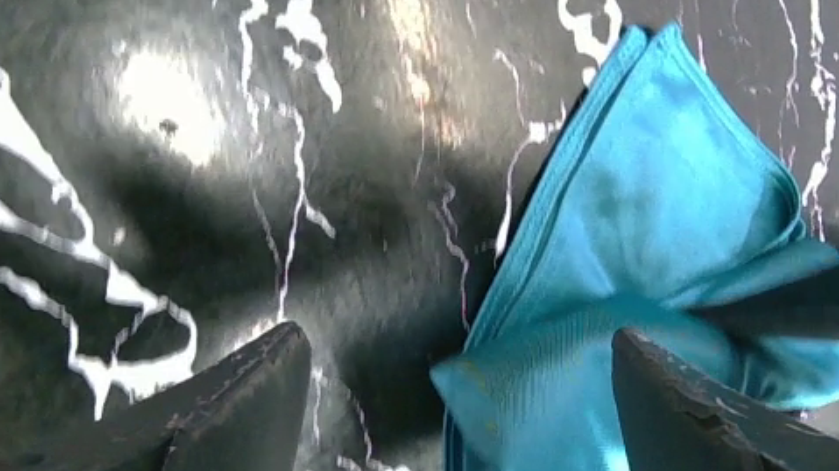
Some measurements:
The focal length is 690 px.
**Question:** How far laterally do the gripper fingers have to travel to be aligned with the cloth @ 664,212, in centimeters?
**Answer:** 7.0 to the right

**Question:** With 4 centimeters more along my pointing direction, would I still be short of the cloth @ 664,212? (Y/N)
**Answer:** Y

